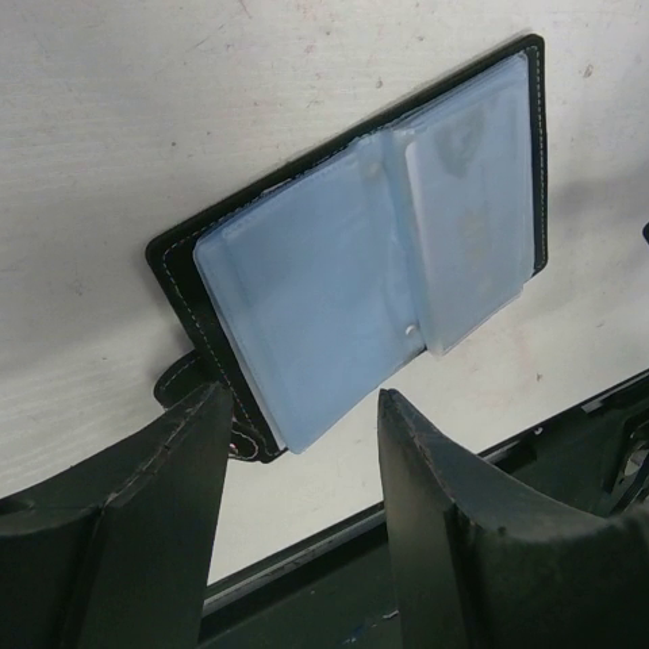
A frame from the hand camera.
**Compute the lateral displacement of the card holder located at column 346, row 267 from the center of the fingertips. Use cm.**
right 1.3 cm

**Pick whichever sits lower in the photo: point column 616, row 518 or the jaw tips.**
point column 616, row 518

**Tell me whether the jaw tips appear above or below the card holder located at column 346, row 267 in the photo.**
below

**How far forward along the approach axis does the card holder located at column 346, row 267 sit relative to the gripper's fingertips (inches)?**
around 2.4 in

